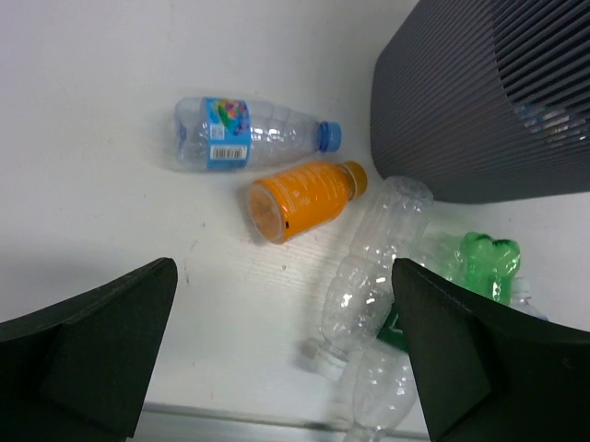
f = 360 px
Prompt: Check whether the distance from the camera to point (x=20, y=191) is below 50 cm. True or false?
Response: True.

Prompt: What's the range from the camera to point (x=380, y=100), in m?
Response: 0.390 m.

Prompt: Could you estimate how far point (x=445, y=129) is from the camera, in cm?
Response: 29.2 cm.

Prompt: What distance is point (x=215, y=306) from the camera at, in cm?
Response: 33.8 cm.

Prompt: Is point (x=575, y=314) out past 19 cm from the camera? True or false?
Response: True.

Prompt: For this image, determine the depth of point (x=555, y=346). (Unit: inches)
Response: 2.2 in.

